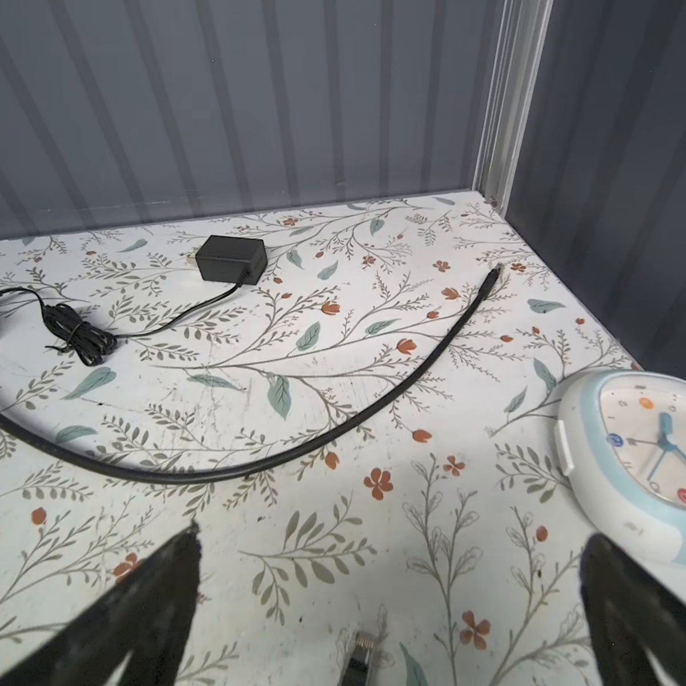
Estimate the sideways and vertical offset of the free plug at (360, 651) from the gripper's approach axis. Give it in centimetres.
left by 1.2 centimetres and down by 10.4 centimetres
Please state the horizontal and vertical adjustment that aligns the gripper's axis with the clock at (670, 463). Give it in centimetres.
right by 14.4 centimetres and down by 5.6 centimetres
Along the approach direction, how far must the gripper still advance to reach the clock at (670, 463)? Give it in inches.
3.3 inches
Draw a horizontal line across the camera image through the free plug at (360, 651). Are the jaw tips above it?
yes
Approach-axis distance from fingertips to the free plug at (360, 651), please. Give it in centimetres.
3.0 centimetres
